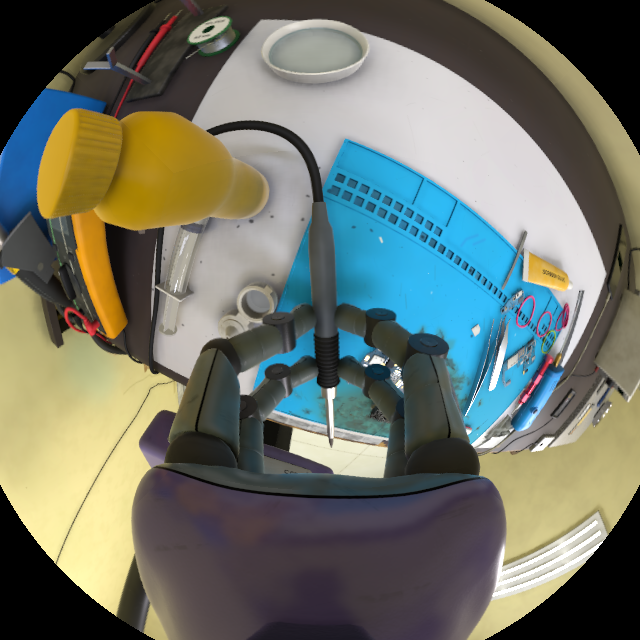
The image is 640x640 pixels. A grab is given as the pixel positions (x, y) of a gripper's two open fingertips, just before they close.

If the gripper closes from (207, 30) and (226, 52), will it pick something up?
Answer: Yes

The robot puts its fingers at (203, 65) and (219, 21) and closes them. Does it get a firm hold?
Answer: Yes

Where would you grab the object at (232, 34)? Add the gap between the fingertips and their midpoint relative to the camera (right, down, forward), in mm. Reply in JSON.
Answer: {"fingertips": [[187, 57], [247, 24]], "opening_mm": 65, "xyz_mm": [-97, -263, 55]}

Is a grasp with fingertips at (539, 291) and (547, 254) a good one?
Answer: Yes

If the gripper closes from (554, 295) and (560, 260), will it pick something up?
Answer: Yes

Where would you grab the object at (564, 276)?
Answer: [[539, 293], [547, 251]]

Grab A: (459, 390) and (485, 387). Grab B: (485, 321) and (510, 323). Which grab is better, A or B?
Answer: A

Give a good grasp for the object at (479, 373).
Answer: [[468, 375], [488, 371]]

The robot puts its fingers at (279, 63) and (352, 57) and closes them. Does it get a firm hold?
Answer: No

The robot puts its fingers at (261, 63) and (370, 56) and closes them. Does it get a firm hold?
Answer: Yes

